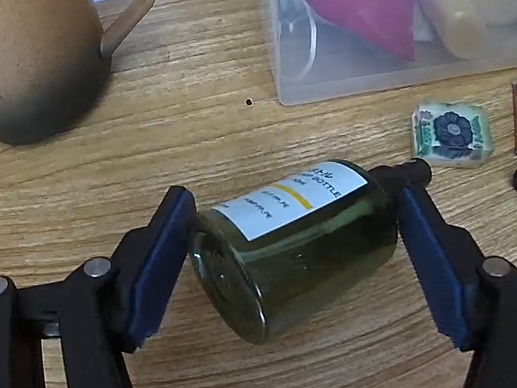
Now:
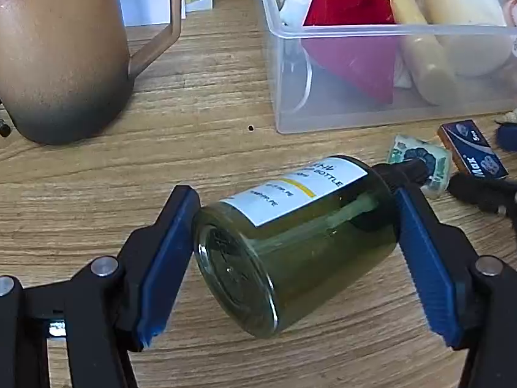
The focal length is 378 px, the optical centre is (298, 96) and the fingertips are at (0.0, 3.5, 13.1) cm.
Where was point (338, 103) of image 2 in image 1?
[349, 66]
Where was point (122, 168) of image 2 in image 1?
[101, 165]
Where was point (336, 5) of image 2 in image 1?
out of view
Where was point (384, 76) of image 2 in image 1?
[402, 28]
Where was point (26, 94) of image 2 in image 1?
out of view
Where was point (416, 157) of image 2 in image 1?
[446, 127]
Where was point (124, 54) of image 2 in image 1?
[93, 31]
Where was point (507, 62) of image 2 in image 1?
out of view
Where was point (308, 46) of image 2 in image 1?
out of view
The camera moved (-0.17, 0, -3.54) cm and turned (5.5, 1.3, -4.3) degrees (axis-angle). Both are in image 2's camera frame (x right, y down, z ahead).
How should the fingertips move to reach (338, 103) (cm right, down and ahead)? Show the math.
Same point in image 1: (349, 66)
Lens distortion: small
Without the rotation = (349, 66) rotated by (-5.5, -1.3, 4.3) degrees = (341, 106)
Disparity in x = 341 - 338 = 3 px, too small to triangulate
Depth by eye ≈ 20.0 cm
Right of the camera = (x - centre x) × depth / focal length = (338 - 298) × 20.0 / 378 = 2.1 cm
Down from the camera = (y - centre y) × depth / focal length = (103 - 96) × 20.0 / 378 = 0.4 cm
From the fingertips = (right, down, depth) - fingertips = (2.1, 0.4, 20.0) - (0.0, 3.5, 13.1) = (2.1, -3.1, 6.9) cm
Between the fingers? no
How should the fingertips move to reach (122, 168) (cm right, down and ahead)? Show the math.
Same point in image 1: (101, 165)
Lens distortion: too large to triangulate
Depth by eye ≈ 18.1 cm
Right of the camera ≈ -9.3 cm
Down from the camera ≈ 3.8 cm
From the fingertips = (right, down, depth) - fingertips = (-9.3, 3.8, 18.1) - (0.0, 3.5, 13.1) = (-9.3, 0.3, 5.0) cm
Between the fingers? no
